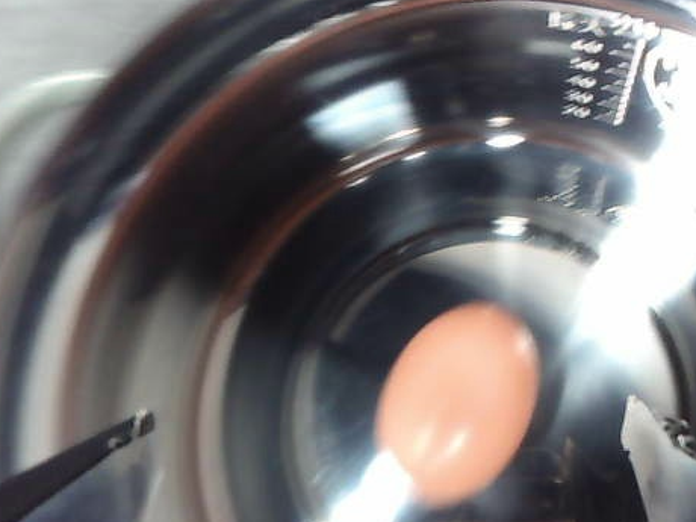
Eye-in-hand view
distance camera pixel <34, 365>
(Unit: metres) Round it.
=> ~0.18 metres
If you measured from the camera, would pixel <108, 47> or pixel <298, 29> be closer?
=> pixel <298, 29>
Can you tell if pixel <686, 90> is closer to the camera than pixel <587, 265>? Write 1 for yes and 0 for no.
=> 1
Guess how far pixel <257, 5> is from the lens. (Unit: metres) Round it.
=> ~0.19 metres
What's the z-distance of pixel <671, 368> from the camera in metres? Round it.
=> ~0.23 metres
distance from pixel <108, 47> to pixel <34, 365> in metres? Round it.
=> ~0.24 metres
